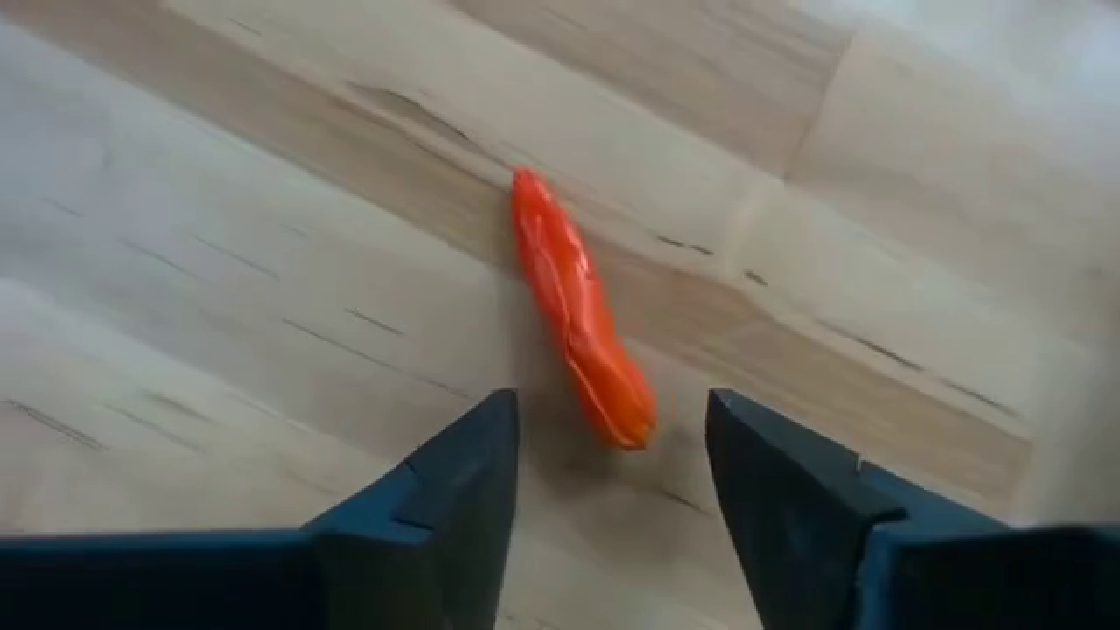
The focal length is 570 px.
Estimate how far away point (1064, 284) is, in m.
0.128
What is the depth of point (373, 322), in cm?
11.4
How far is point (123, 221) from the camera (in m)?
0.111
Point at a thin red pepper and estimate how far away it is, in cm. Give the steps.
Pixel: (616, 396)
Opposite edges: (514, 176), (639, 448)
Apparent size = √((639 - 514)² + (448 - 176)²) = 299 px
Physical size ≈ 5.8 cm
Distance from the camera = focal length · physical size / apparent size = 570 · 5.8 / 299 = 11.1 cm
